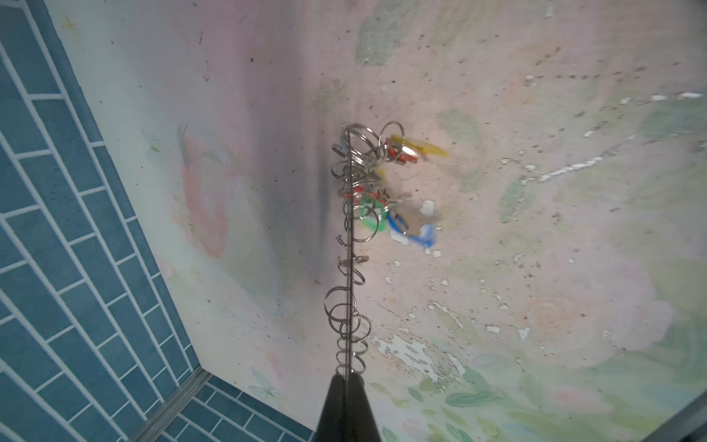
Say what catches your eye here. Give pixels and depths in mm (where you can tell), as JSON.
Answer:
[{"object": "keys", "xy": [405, 151], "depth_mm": 202}, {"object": "keyring", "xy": [347, 245]}]

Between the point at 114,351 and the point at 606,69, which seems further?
the point at 114,351

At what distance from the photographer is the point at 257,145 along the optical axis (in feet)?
0.853

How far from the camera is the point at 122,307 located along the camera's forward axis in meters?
0.471

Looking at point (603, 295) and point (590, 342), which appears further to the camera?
point (590, 342)

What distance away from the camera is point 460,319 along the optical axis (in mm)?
254

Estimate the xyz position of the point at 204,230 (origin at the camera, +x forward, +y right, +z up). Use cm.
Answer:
(36.8, -20.6, 1.6)

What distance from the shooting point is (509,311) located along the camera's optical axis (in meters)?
0.227

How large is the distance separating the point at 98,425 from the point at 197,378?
0.211 metres

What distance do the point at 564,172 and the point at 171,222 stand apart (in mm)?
478

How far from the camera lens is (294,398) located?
50.3cm

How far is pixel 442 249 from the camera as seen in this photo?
0.746ft

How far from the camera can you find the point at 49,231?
360 millimetres

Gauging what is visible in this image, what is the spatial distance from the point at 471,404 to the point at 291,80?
0.384 metres

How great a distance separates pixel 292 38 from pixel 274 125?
0.225 feet

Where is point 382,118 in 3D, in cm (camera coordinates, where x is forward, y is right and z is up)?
(19.8, 3.1, 9.2)

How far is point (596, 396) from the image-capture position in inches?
9.04

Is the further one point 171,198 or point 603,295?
point 171,198
